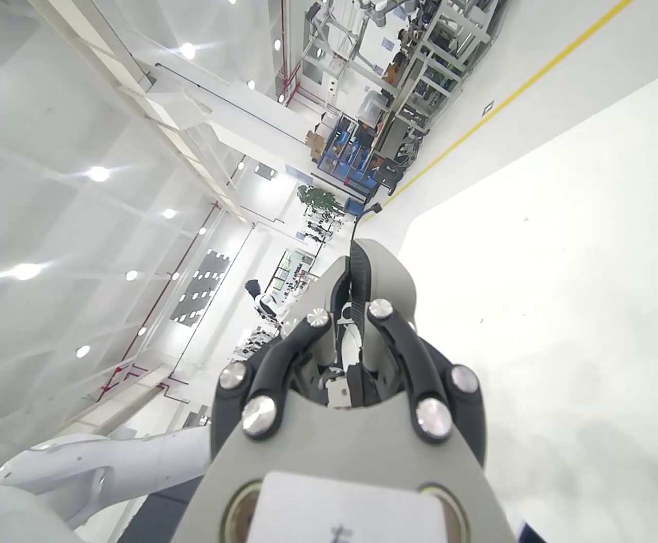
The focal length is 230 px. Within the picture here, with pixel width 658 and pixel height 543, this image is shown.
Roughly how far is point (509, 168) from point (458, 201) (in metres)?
0.152

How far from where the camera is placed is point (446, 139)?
2794mm

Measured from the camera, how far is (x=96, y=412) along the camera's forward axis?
517.3cm

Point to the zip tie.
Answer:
(355, 225)

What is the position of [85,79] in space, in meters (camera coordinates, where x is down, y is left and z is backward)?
(-2.849, 4.300, -3.700)

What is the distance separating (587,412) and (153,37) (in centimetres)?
647.3

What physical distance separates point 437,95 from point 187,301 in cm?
805.3

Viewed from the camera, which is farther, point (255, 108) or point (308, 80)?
point (308, 80)

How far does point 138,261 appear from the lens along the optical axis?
561.3 cm

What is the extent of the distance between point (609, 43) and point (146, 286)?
28.101 feet

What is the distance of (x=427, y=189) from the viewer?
8.774ft

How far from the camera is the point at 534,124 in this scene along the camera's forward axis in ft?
5.030

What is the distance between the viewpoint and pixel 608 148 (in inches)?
13.69

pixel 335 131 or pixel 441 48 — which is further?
pixel 335 131

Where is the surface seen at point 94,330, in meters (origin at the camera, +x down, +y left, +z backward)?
(1.719, 5.733, -5.163)

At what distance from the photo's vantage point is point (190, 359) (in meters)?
6.529

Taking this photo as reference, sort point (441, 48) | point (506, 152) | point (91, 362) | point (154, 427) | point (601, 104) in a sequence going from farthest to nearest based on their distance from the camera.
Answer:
point (154, 427), point (91, 362), point (441, 48), point (506, 152), point (601, 104)

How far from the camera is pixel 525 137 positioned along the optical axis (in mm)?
1561
